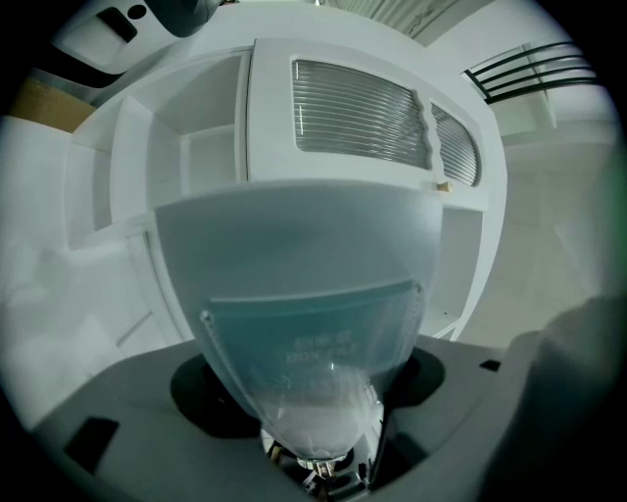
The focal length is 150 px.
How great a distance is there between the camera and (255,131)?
14.4cm

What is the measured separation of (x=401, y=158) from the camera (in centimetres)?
19.8

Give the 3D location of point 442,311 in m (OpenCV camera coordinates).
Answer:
(0.520, 0.239, 0.459)

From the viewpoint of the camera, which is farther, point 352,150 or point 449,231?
point 449,231

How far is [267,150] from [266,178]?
36 mm

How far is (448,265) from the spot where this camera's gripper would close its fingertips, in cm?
64.2

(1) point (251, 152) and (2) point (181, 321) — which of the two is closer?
(1) point (251, 152)

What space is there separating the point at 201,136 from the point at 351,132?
17.22 inches

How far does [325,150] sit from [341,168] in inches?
1.24

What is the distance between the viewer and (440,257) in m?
0.504

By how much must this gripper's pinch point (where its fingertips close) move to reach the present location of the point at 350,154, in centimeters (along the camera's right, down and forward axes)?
(4.4, -18.8, 7.0)

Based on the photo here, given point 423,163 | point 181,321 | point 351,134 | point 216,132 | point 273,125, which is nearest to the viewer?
point 273,125

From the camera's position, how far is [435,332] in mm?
370

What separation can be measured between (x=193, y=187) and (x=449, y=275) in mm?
943

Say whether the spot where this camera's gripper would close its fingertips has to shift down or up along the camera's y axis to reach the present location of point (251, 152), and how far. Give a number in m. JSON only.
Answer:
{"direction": "up", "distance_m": 0.172}

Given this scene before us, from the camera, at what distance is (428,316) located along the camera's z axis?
17.83 inches

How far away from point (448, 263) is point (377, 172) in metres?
0.549

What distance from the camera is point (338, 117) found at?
0.167 meters

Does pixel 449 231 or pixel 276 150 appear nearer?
pixel 276 150

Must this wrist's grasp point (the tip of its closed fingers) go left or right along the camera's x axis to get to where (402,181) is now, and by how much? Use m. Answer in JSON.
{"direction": "right", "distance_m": 0.135}

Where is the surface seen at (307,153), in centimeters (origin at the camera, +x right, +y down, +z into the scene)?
(-0.7, -12.3, 16.5)

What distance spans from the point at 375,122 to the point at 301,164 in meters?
0.151

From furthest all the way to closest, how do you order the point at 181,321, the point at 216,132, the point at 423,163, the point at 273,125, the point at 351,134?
the point at 181,321 > the point at 216,132 > the point at 423,163 > the point at 351,134 > the point at 273,125

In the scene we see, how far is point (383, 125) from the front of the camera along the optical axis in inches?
7.22

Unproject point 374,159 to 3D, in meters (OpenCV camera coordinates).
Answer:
(0.090, -0.135, 0.186)

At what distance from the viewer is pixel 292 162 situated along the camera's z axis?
0.537 ft

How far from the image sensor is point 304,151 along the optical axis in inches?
6.51
